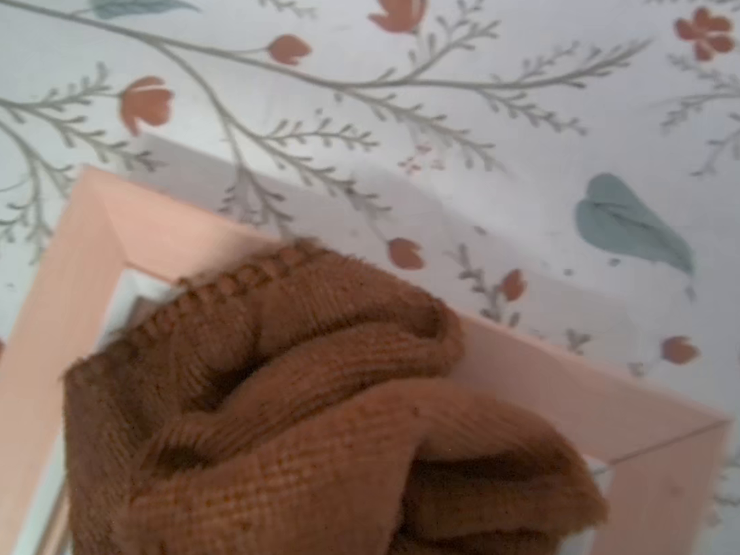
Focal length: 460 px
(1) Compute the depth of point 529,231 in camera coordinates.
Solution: 5.0 inches.
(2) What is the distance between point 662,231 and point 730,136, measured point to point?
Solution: 1.2 inches.
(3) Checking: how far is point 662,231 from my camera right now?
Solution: 5.2 inches.
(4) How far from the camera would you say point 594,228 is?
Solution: 5.1 inches.
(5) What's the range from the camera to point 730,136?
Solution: 5.5 inches.
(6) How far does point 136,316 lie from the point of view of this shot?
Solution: 4.4 inches.
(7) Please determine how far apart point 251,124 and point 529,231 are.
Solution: 3.1 inches.
